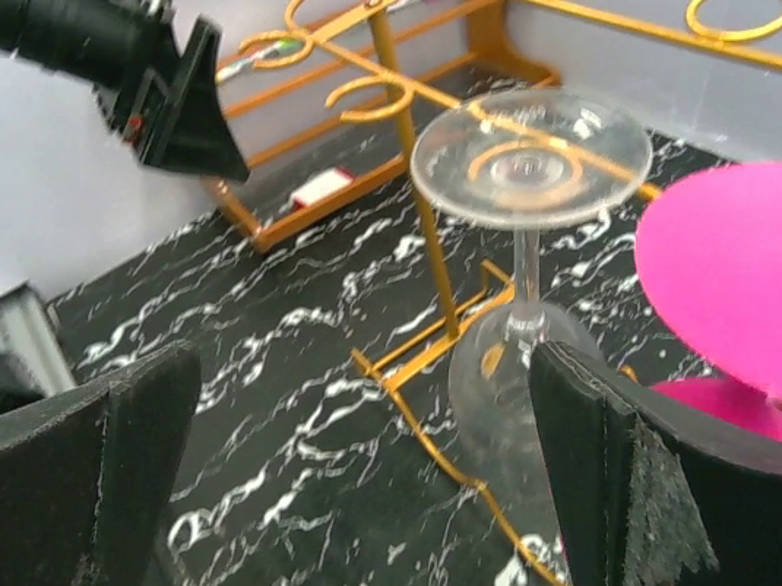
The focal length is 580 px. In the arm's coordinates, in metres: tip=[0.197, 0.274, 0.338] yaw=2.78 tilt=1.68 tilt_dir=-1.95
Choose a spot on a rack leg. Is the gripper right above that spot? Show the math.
Rack leg: at (385, 46)
Going straight down, the gripper lands: below the image
Offset right in the image: about 0.006 m
Offset up in the image: about 0.205 m
Image right, in the arm's axes = (cos(yaw), sin(yaw)) = (cos(2.78), sin(2.78)) = (-0.935, 0.354)
Image up, in the arm's axes = (-sin(yaw), cos(yaw)) = (-0.354, -0.935)
Move = offset right * image right + offset up * image up = 0.006 * (-0.935, 0.354) + 0.205 * (-0.354, -0.935) = (-0.078, -0.190) m
Target = tip + move = (0.197, 0.274) + (-0.078, -0.190) = (0.119, 0.084) m
Length of the move = sqrt((-0.078)^2 + (-0.190)^2) = 0.205 m
Lined up (within 0.02 m)? 0.205 >= 0.02, so no
